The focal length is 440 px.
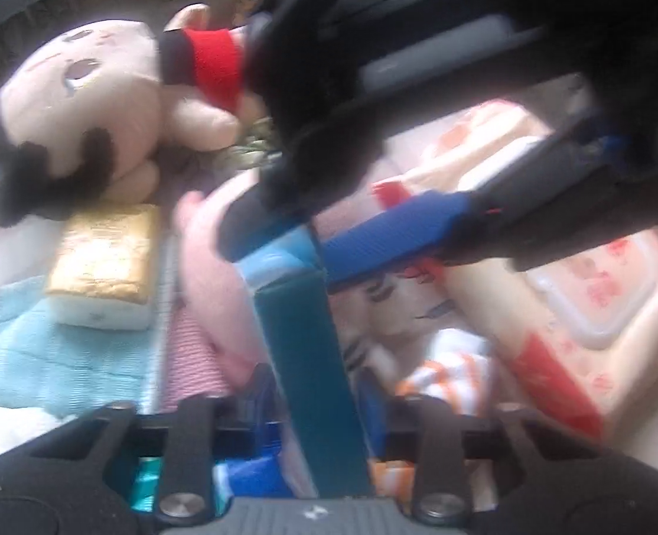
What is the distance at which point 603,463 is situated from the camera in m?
0.064

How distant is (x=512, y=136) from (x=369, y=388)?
189 mm

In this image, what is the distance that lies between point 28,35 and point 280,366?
1497mm

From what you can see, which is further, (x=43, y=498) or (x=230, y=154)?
(x=230, y=154)

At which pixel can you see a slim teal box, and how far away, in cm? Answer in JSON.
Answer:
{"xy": [310, 343], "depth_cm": 11.1}

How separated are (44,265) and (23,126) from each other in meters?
0.104

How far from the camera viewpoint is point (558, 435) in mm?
79

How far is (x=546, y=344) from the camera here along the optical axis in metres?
0.186

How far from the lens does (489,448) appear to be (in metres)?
0.085

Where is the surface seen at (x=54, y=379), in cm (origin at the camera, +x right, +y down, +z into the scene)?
(-13.0, 5.3, 17.7)

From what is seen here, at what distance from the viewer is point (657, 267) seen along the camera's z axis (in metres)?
0.193

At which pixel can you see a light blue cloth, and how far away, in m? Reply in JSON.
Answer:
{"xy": [39, 355], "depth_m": 0.180}

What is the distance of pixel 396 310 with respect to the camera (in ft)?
0.717

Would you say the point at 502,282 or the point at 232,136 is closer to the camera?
the point at 502,282

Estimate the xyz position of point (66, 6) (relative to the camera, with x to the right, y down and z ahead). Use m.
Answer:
(-0.813, -0.827, 1.028)

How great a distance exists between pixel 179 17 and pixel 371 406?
30.4 centimetres

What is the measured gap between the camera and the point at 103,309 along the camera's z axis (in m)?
0.191

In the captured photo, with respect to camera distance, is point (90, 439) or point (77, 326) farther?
point (77, 326)

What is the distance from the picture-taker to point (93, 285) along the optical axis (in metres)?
0.189
